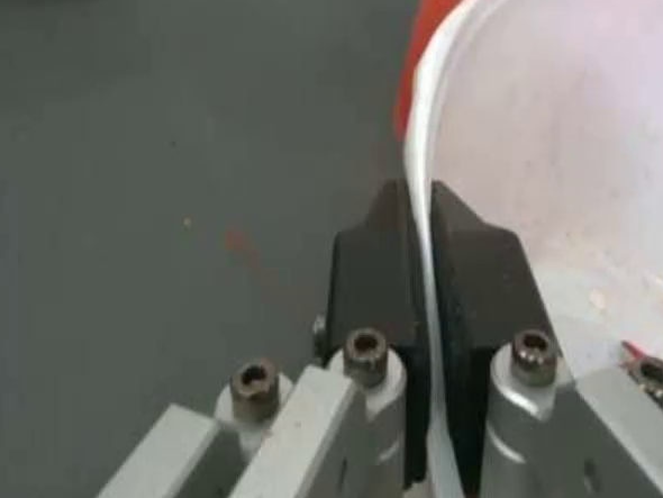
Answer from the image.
[request] How far is the spot at (645, 127) from me, looking through this camera, in cm? Leave out the unit.
[reply] 19.9
[request] how much farther is the spot at (463, 102) compared to the spot at (284, 496)
Report lengths in cm. Leave out the unit.
[reply] 11.3
[request] Distance of the spot at (247, 166) from the lens, in cm? Leave out the unit.
[reply] 24.1
[request] How far would I have to move to get from the spot at (93, 309) to the spot at (463, 102) in a straight line, in cm? Leave out the unit.
[reply] 13.3
[request] which is nearer, the spot at (93, 309) or the spot at (536, 474)
[reply] spot at (536, 474)
